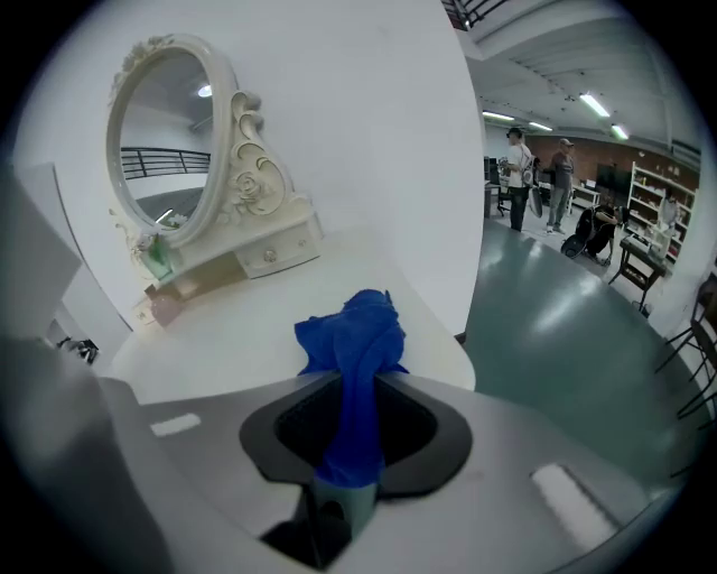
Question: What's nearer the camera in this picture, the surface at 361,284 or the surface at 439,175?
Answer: surface at 361,284

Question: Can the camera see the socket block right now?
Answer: Nope.

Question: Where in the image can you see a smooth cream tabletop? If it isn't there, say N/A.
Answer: 242,331

